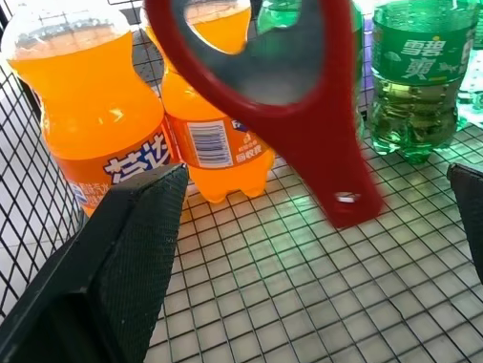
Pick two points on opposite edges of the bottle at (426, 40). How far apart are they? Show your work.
True span ≈ 6.1 cm
Edge pixels: (373, 39), (473, 42)
Apparent span = sqrt((473 - 373)^2 + (42 - 39)^2) = 100 px
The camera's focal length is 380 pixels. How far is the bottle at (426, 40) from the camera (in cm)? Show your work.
Depth = focal length * true span / apparent span = 380 * 6.1 / 100 = 23.2 cm
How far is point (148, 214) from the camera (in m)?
0.075
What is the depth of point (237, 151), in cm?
22.4
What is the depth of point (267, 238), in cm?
21.9
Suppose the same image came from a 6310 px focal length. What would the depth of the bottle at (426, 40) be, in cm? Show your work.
Depth = focal length * true span / apparent span = 6310 * 6.1 / 100 = 384.9 cm
